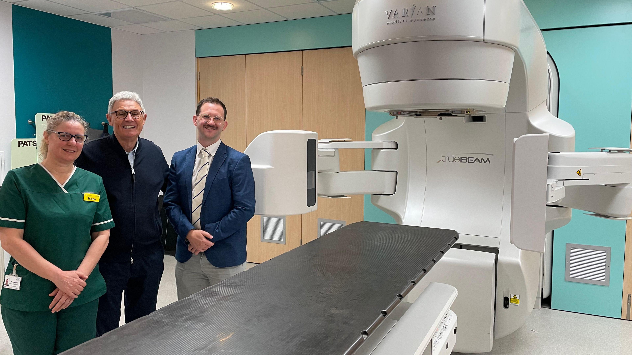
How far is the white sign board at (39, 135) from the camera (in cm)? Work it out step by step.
Edges: (50, 113), (38, 162)
True size ≈ 38.0 cm
Size in pixels = √((50 - 38)² + (162 - 113)²) = 50 px
Focal length ≈ 450 px
Distance = focal length · true size / size in pixels = 450 · 38.0 / 50 = 342.0 cm
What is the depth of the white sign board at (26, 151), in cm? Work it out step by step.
Edges: (23, 138), (23, 166)
True size ≈ 20.5 cm
Size in pixels = 166 - 138 = 28 px
Distance = focal length · true size / size in pixels = 450 · 20.5 / 28 = 329.5 cm
